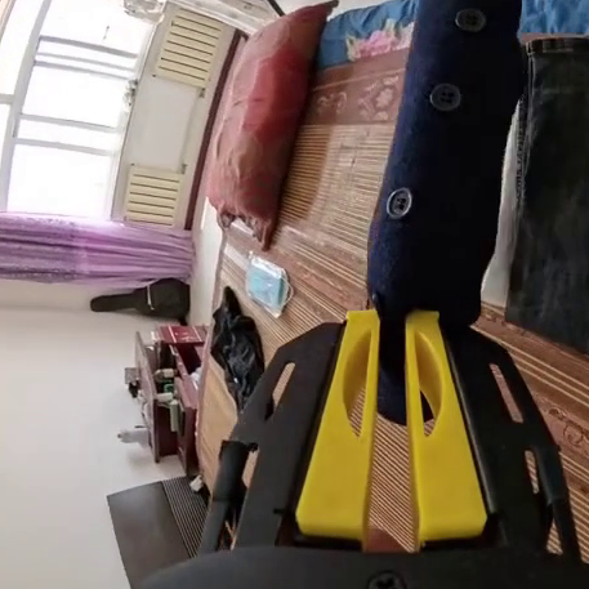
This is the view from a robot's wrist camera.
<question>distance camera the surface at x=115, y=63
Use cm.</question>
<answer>Approximately 343 cm.</answer>
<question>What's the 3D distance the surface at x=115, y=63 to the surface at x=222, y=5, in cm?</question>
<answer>Approximately 181 cm.</answer>
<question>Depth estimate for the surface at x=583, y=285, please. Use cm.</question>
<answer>Approximately 33 cm.</answer>
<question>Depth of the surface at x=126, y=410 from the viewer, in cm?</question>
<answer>Approximately 301 cm.</answer>
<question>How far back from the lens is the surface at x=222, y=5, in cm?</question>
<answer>Approximately 234 cm.</answer>
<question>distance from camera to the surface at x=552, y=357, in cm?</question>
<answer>Approximately 40 cm.</answer>
